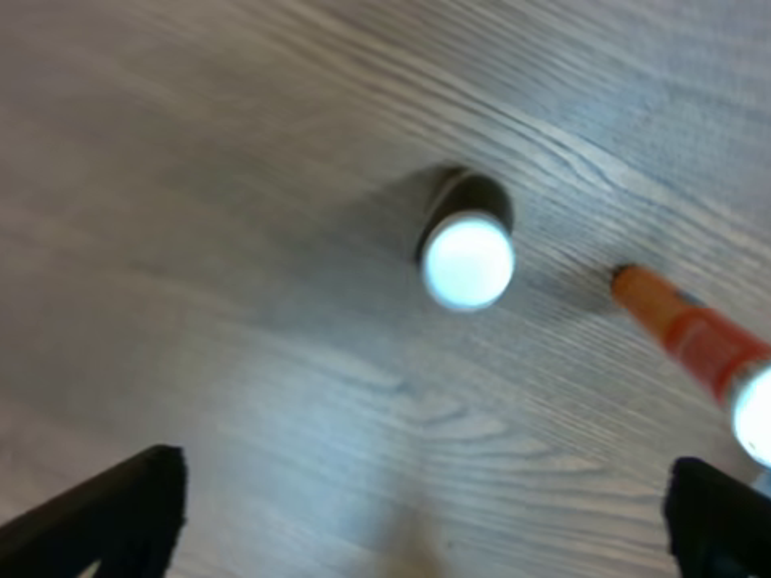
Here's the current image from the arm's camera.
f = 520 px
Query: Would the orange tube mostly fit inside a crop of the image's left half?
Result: no
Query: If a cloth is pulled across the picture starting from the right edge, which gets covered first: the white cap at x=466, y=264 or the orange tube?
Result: the orange tube
